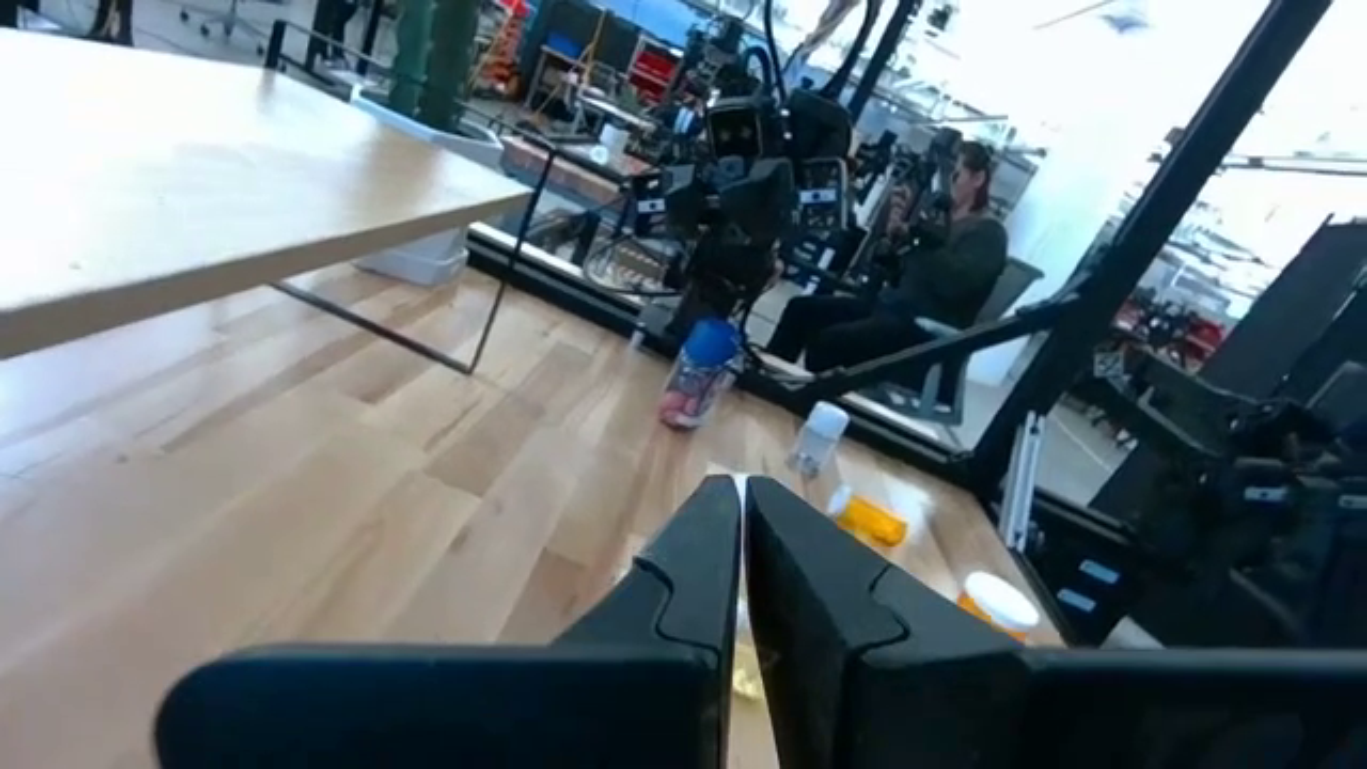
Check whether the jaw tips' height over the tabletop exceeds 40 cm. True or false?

false

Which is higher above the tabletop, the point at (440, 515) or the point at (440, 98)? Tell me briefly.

The point at (440, 98) is higher.

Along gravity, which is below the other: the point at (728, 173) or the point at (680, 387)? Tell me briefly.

It's the point at (680, 387).

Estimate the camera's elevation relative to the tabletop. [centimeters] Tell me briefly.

It's 24.2 cm up.

